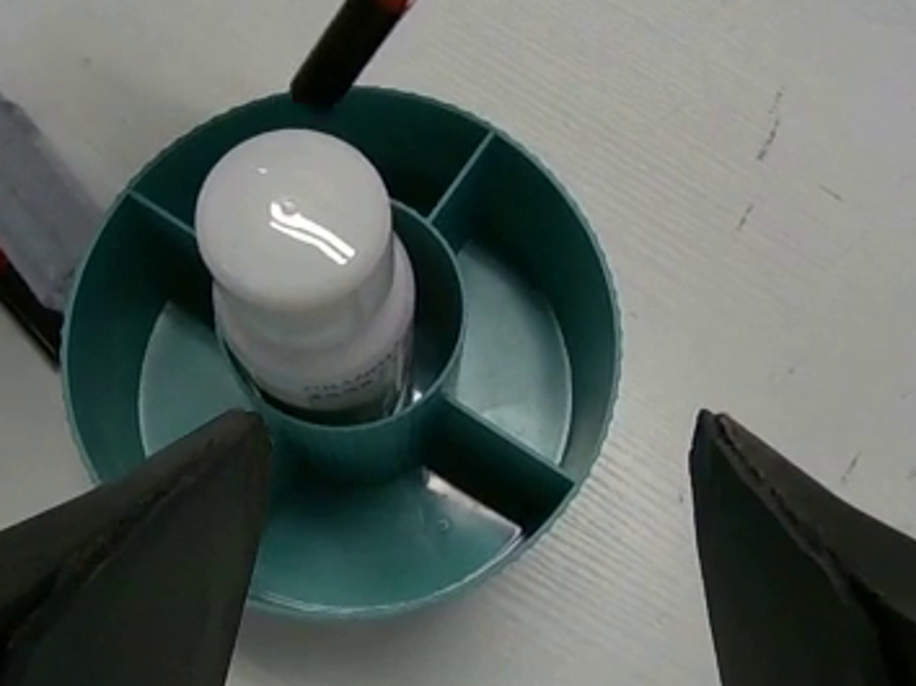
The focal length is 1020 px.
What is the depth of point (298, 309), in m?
0.187
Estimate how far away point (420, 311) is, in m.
0.266
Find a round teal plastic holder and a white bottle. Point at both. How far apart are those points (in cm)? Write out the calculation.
Round teal plastic holder: at (407, 506), depth ≈ 33.4 cm
White bottle: at (304, 257), depth ≈ 18.3 cm
Difference across the image ≈ 7.2 cm
Depth difference = 33.4 - 18.3 = 15.1 cm
Total distance = sqrt(difference across the image^2 + depth difference^2) = sqrt(7.2^2 + 15.1^2) = 16.7 cm
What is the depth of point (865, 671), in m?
0.079
